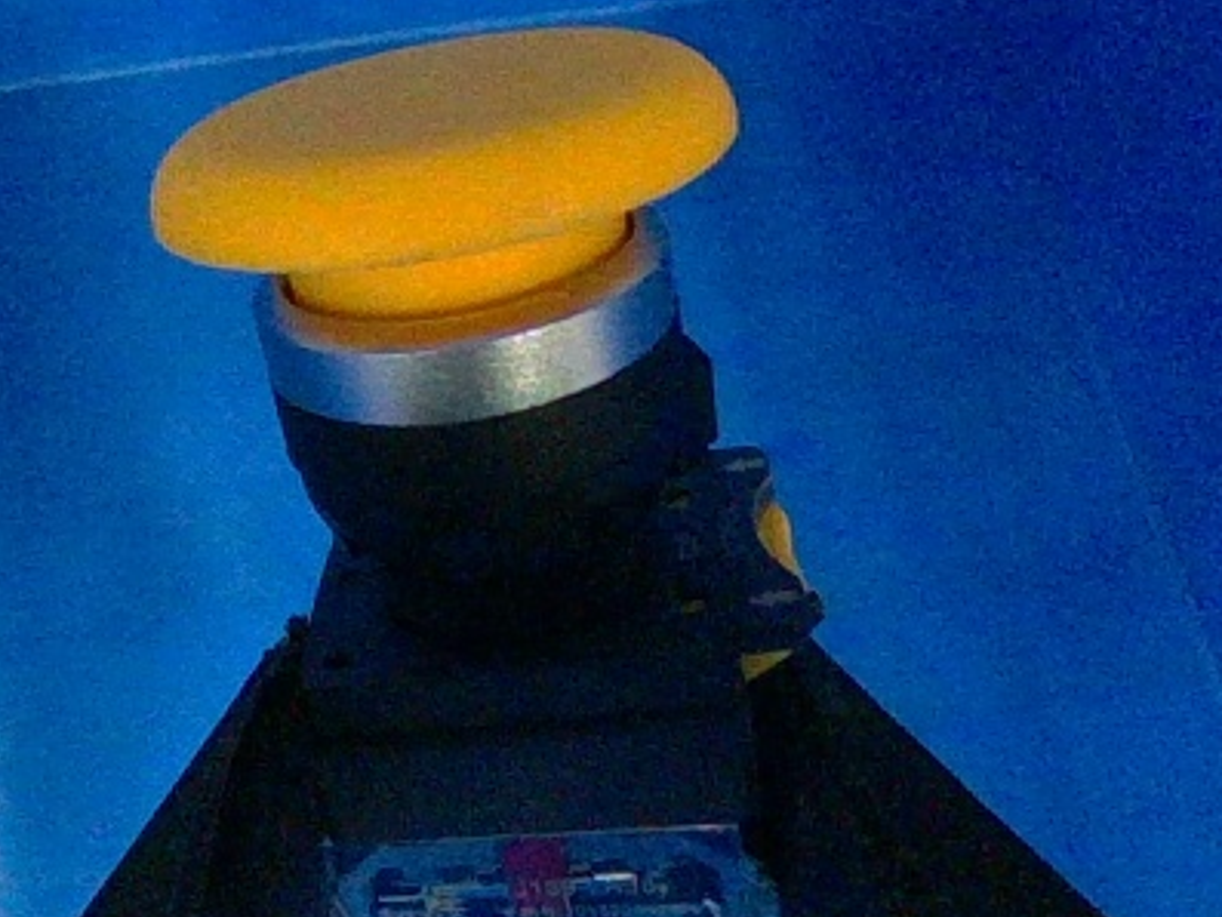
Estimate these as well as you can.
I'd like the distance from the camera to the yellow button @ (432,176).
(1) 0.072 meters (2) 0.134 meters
(1)
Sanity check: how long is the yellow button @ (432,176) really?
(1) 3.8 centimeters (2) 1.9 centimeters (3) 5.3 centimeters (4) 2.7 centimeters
(1)
